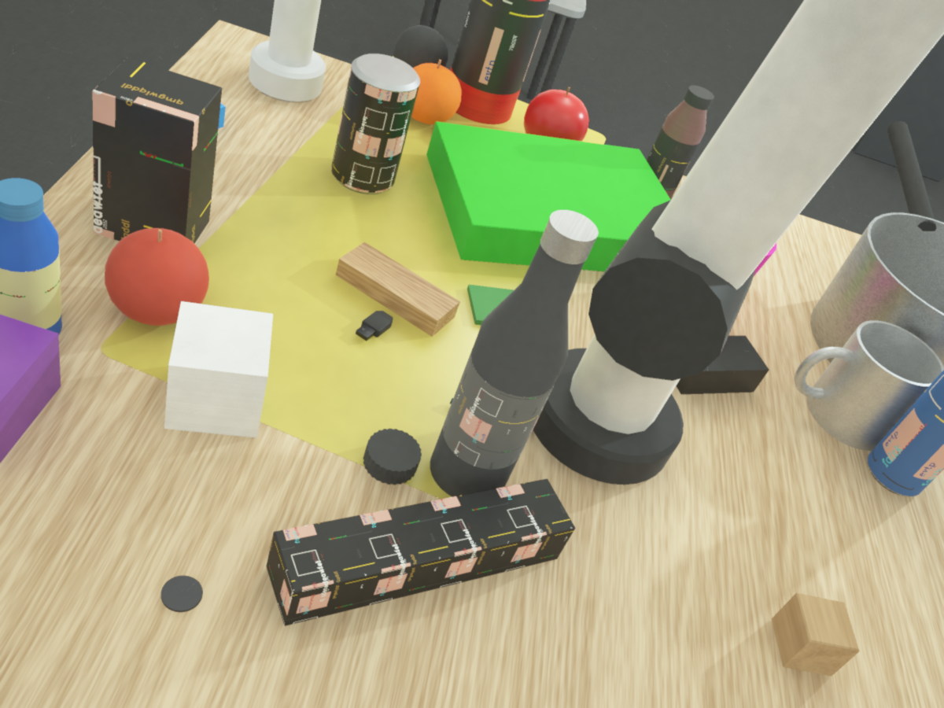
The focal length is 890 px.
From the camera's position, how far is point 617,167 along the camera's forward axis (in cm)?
99.5

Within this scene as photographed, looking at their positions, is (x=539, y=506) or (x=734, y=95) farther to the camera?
(x=734, y=95)

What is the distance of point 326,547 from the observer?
0.545 meters

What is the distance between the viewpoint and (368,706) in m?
0.522

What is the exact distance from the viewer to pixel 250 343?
2.025 feet

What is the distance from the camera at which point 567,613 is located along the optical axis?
23.89 inches

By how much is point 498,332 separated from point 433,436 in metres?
0.156

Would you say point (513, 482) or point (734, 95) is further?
point (734, 95)

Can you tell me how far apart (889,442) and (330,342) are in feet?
1.612

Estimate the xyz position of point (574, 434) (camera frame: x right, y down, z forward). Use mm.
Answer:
(79, 62, 684)

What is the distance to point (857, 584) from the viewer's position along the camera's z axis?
0.700m

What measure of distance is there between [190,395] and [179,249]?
12.2 centimetres

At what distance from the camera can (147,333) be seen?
68.4cm

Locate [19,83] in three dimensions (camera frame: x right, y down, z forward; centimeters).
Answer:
(-113.5, -67.8, 223.9)

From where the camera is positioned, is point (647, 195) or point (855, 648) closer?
point (855, 648)

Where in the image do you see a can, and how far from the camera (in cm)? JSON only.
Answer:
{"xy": [374, 123], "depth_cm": 84.1}

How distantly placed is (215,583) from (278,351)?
0.699 ft

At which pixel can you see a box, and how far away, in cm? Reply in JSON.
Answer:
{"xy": [414, 549], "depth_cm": 56.1}

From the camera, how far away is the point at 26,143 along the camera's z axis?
207.7 centimetres
